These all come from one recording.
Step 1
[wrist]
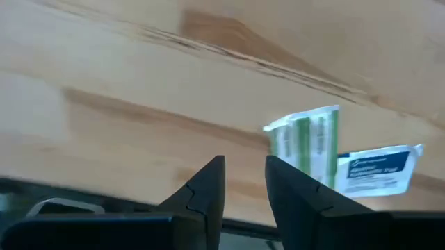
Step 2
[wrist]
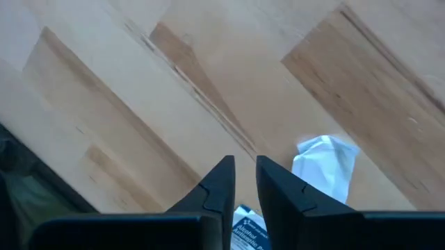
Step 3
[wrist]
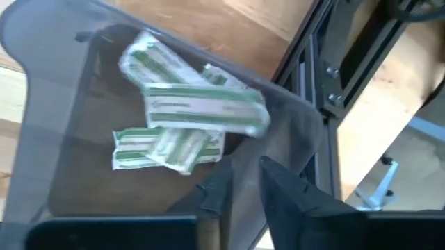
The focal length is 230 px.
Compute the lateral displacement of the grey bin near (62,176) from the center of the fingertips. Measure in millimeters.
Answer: left by 144 millimeters
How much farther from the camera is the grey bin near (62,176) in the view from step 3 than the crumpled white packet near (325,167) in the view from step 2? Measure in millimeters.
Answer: 41 millimeters
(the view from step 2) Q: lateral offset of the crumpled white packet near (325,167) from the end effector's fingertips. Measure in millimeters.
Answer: right by 52 millimeters
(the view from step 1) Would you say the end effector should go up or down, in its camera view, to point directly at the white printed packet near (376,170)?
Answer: down
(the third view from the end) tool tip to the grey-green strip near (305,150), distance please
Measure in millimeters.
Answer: 57 millimeters
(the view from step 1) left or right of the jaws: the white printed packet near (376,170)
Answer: right
